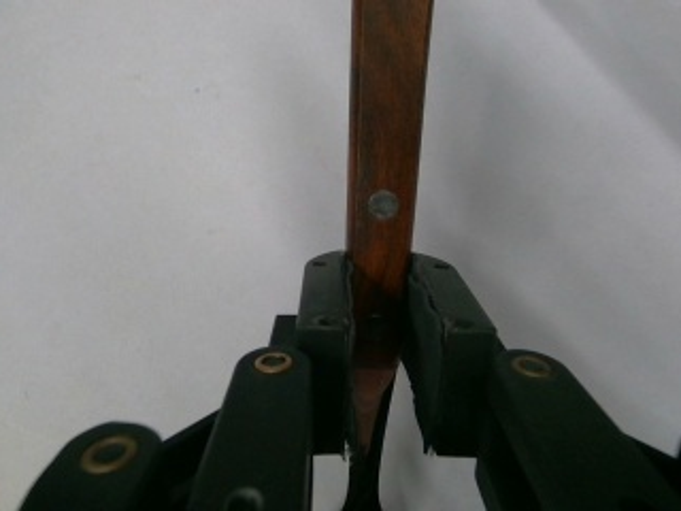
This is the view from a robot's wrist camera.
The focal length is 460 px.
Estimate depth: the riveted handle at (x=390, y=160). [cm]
7.7 centimetres.
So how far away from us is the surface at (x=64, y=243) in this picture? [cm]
15.0 centimetres.
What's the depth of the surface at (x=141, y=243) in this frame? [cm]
14.7 centimetres.
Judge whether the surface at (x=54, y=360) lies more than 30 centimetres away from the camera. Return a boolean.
False
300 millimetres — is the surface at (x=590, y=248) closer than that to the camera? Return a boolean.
True
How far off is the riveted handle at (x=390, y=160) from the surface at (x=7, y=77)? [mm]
160 millimetres.
